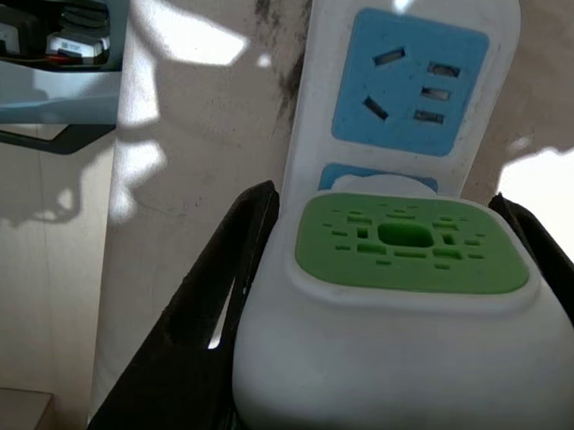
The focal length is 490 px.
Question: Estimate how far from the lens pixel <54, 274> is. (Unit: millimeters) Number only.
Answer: 1177

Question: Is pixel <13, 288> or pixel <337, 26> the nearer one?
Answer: pixel <337, 26>

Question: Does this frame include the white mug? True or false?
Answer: False

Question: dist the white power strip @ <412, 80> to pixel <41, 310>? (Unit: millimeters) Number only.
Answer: 1303

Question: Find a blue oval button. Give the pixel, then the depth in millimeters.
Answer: Not in the image

